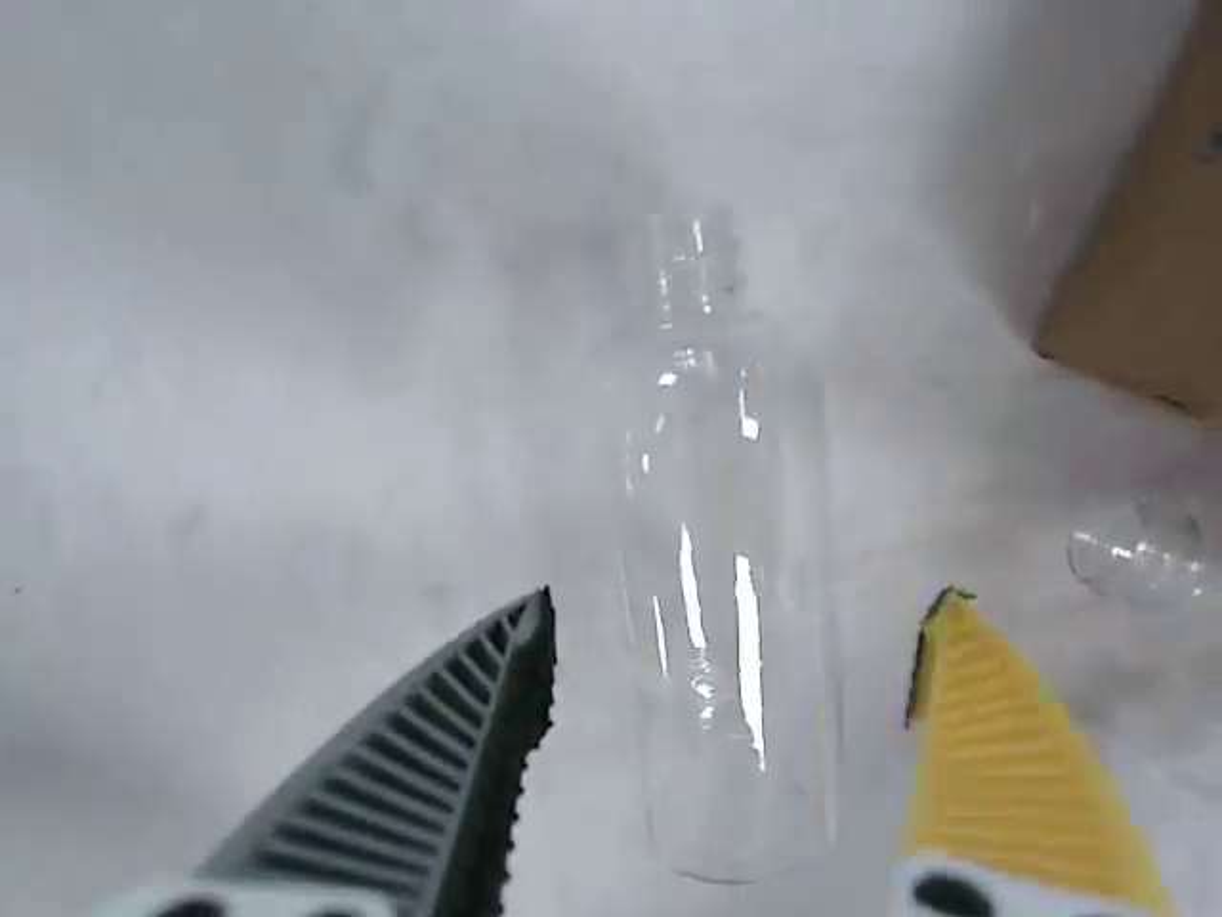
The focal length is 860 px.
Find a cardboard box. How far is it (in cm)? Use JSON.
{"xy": [1135, 316], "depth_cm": 14.0}
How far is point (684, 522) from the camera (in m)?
0.18
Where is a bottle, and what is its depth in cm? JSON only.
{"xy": [722, 535], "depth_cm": 18.3}
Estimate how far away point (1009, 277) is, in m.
0.17
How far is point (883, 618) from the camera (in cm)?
19.2
